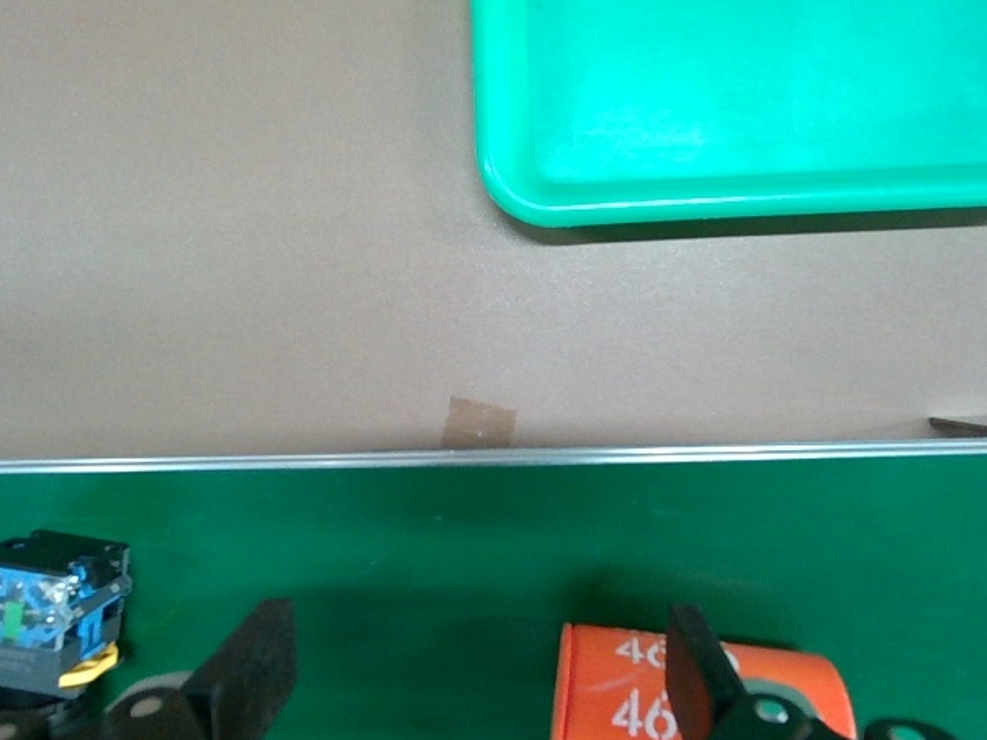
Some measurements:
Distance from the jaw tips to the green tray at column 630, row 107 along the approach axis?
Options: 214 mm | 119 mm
119 mm
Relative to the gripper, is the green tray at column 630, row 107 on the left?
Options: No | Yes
No
